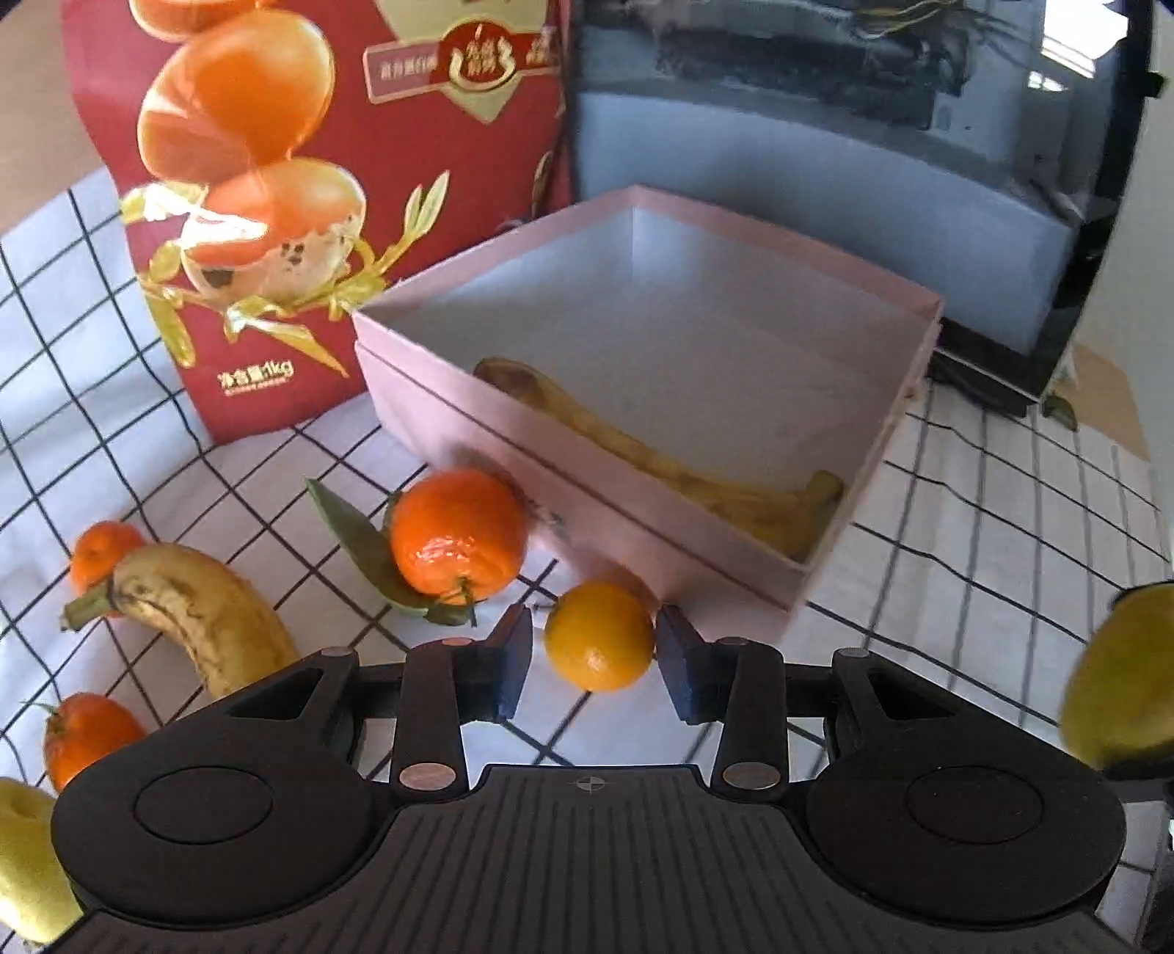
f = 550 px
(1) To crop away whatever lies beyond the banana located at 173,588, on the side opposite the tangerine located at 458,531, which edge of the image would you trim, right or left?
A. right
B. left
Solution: B.
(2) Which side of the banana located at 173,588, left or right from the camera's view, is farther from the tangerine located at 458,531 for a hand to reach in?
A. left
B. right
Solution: A.
